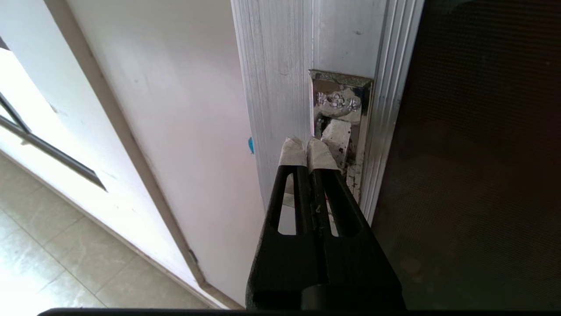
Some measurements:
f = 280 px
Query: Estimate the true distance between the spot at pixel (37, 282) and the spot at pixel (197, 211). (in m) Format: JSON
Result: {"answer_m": 1.58}
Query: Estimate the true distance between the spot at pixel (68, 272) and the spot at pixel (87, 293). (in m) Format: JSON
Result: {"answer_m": 0.24}
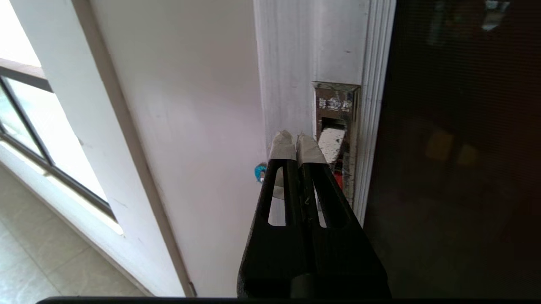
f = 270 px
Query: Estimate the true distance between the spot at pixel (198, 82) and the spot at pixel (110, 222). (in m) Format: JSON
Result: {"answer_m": 1.21}
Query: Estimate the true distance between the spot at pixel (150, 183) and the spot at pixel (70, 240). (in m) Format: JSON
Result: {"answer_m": 1.75}
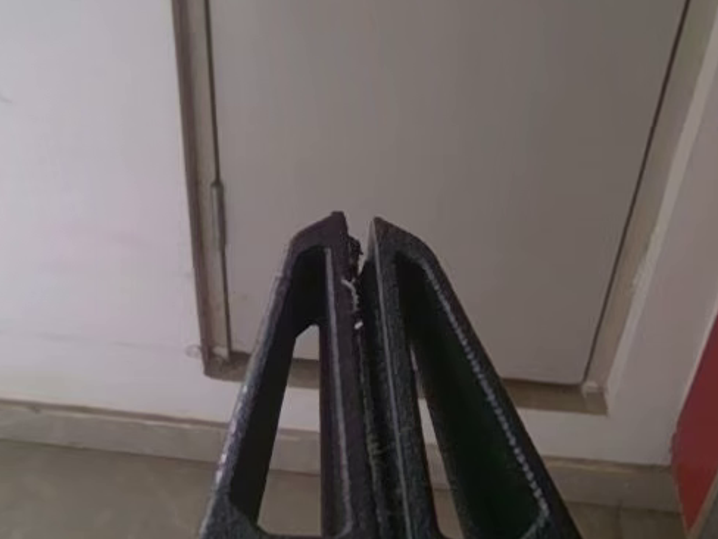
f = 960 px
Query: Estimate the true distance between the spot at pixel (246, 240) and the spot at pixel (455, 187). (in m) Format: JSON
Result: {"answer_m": 0.28}
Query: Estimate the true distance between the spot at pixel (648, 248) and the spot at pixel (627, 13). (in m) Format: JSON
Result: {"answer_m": 0.30}
